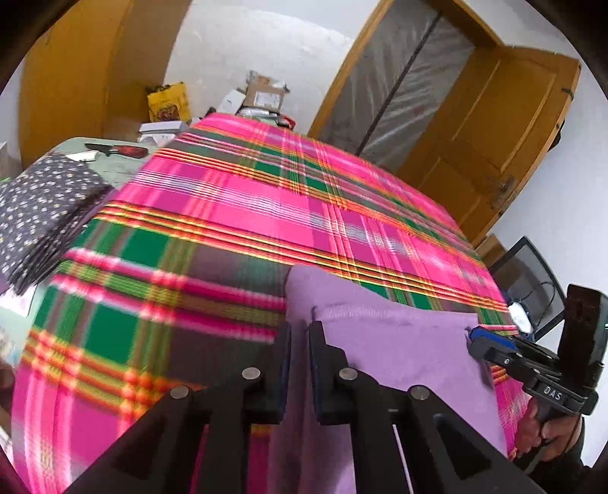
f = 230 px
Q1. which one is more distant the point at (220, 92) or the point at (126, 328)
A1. point at (220, 92)

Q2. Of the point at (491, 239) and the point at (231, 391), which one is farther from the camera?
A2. point at (491, 239)

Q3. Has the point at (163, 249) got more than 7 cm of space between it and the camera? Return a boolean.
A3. true

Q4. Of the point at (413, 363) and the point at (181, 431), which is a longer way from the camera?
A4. point at (413, 363)

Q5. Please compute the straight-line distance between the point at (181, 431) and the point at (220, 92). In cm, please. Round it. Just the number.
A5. 142

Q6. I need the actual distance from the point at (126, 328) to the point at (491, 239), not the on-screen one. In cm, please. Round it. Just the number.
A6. 142

